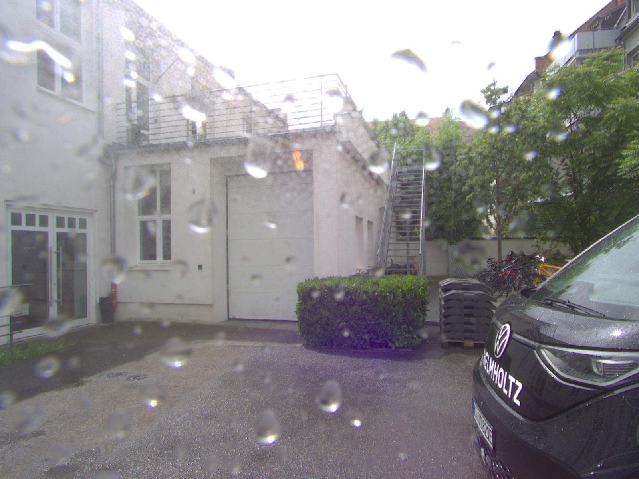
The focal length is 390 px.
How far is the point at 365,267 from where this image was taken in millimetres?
10924

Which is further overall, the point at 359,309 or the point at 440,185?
the point at 440,185

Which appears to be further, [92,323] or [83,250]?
[83,250]

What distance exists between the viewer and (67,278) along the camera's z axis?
10.1 meters

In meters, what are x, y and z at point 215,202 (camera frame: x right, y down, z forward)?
(-2.39, -0.83, 9.18)

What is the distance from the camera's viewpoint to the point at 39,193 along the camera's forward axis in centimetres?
812

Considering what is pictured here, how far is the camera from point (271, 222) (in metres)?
9.33

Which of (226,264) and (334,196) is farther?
(226,264)

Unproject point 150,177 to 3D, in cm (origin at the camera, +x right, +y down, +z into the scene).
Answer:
(-443, -156, 1049)

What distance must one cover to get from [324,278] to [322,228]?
135 cm

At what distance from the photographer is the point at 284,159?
360 inches

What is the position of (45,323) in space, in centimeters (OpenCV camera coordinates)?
(-637, 187, 927)

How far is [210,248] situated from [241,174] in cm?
188

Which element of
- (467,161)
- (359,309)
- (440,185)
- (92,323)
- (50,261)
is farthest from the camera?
(440,185)

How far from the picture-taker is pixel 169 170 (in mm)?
10176

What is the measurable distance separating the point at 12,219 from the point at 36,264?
3457mm

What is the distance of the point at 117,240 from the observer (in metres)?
9.77

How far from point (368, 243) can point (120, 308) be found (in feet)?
22.0

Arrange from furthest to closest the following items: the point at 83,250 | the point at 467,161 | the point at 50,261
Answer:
the point at 467,161
the point at 83,250
the point at 50,261

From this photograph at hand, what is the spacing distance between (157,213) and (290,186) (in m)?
4.38

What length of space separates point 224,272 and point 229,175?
7.39 feet

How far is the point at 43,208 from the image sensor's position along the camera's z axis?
8315 millimetres

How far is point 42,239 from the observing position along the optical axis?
10227mm
